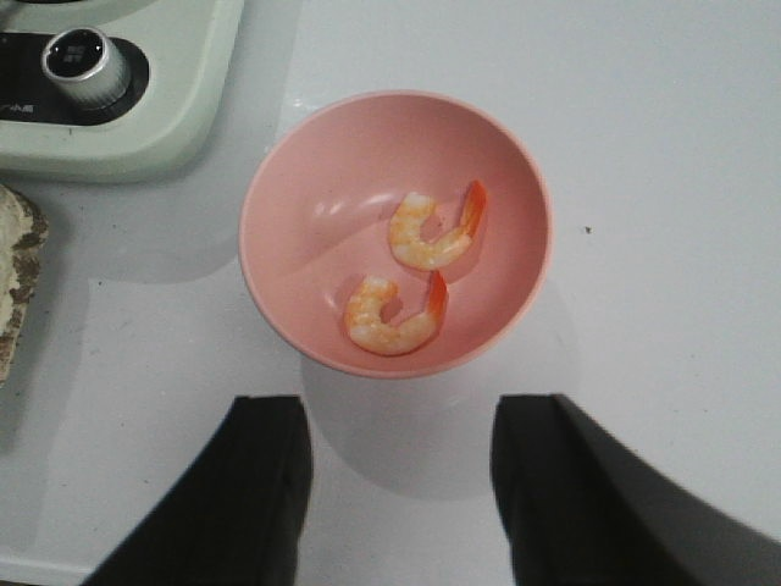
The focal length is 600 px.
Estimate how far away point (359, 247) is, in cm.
30.8
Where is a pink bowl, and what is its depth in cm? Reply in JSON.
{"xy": [323, 195], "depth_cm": 30.0}
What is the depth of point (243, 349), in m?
0.306
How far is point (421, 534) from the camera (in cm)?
27.3
